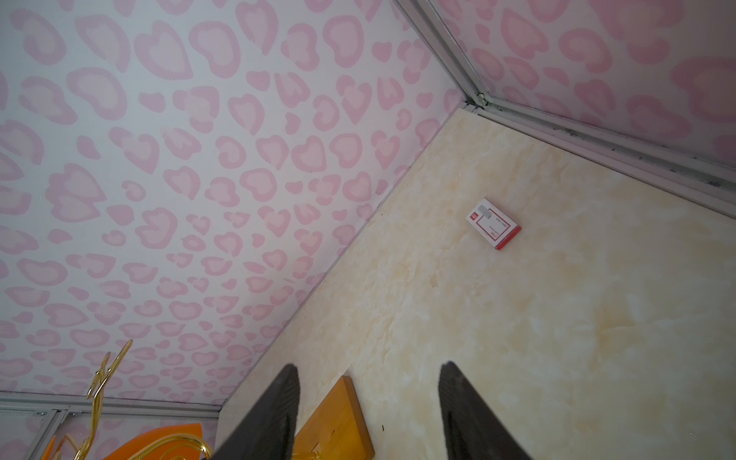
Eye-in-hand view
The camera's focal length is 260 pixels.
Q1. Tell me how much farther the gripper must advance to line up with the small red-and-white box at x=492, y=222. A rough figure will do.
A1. 0.27 m.

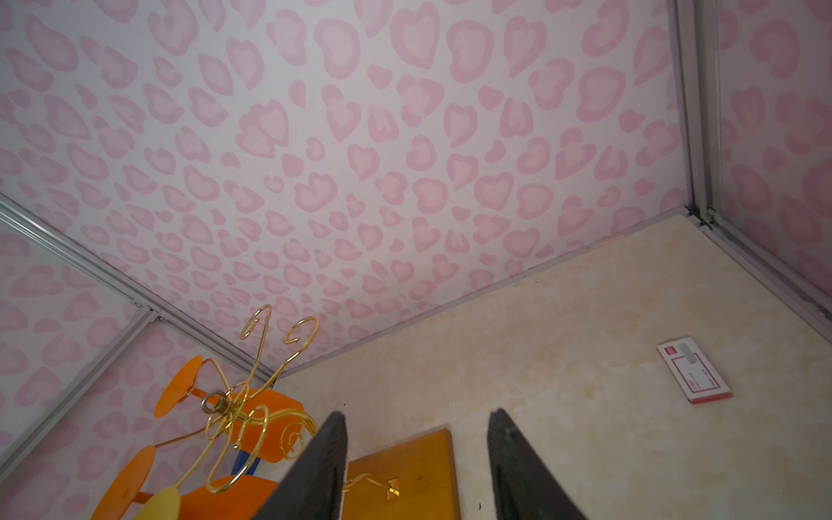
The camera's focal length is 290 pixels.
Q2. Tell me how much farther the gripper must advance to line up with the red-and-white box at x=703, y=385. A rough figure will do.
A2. 0.19 m.

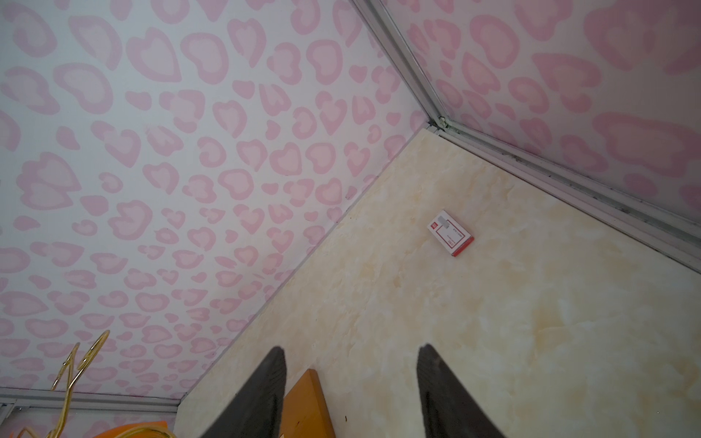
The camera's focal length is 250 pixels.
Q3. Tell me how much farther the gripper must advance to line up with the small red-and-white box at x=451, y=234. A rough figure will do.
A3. 0.27 m.

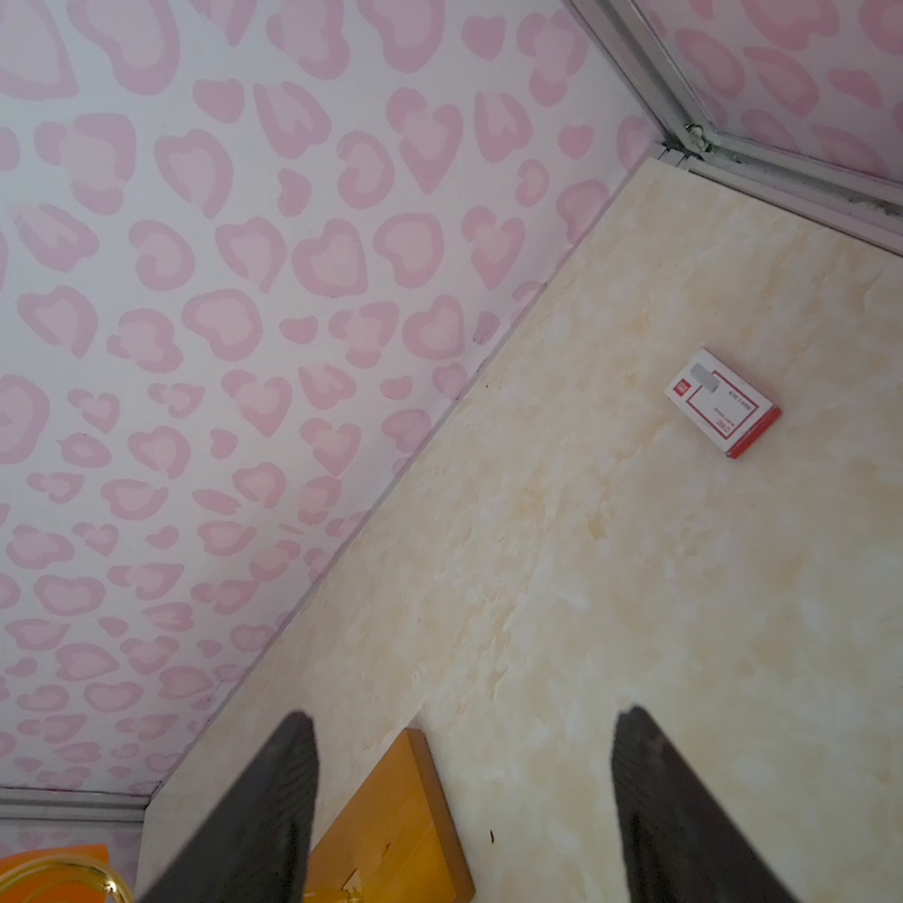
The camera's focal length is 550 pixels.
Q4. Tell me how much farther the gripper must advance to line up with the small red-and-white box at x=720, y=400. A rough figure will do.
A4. 0.27 m.

